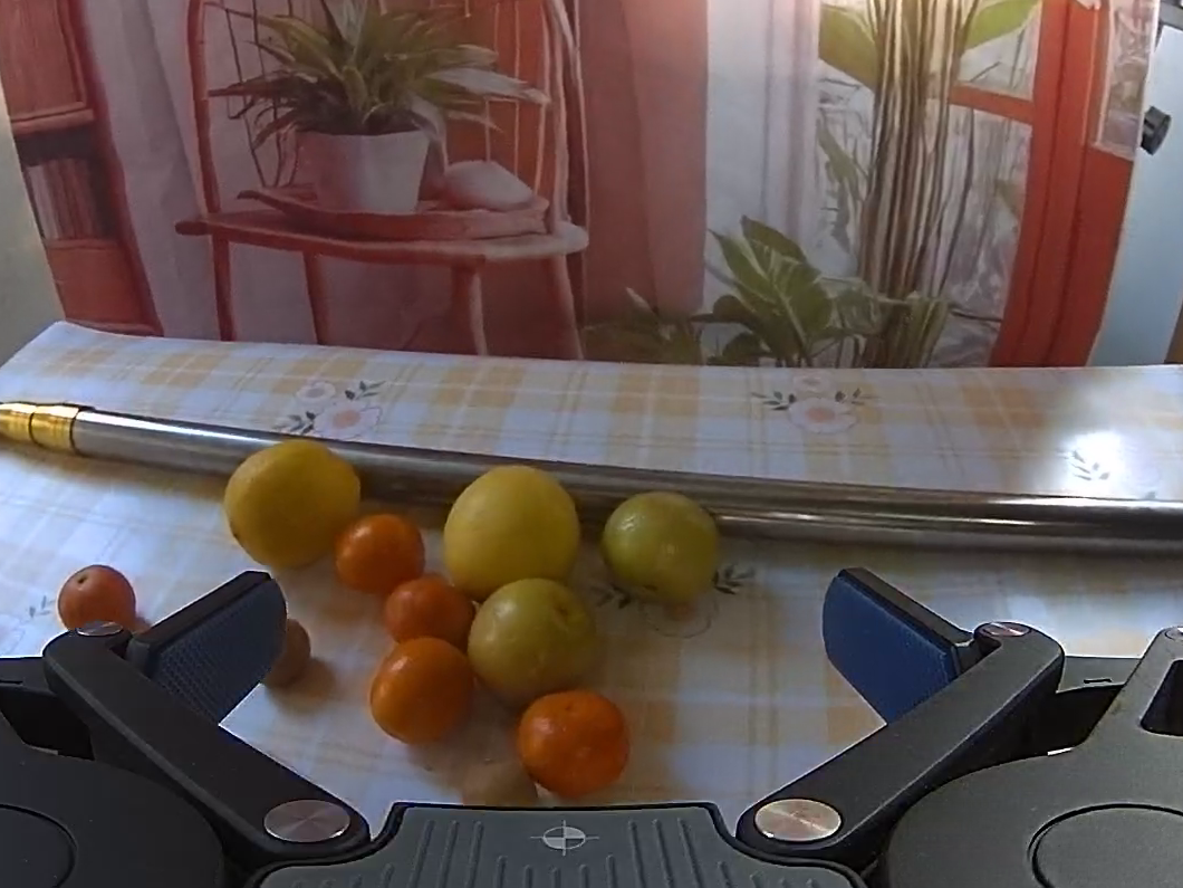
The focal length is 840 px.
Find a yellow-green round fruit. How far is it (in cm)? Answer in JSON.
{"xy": [515, 525], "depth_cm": 32.1}
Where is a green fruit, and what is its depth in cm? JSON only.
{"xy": [534, 636], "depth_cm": 28.2}
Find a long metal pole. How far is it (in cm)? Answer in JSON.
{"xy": [410, 475], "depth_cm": 38.2}
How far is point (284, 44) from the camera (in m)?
0.725
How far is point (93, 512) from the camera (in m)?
0.402
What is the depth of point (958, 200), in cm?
63.8
